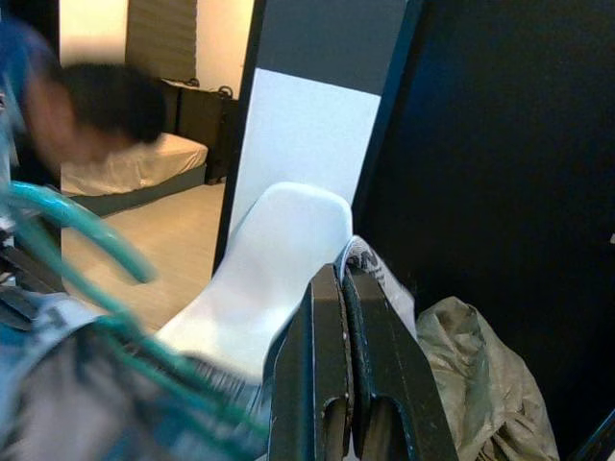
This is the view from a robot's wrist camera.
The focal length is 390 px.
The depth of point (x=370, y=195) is 1.026 m.
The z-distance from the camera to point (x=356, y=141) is 0.975 m.
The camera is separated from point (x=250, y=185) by 1.071 m.
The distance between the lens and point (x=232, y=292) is 1.027 m.
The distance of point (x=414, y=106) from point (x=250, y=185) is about 0.477 m.
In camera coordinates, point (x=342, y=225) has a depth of 0.978 m.
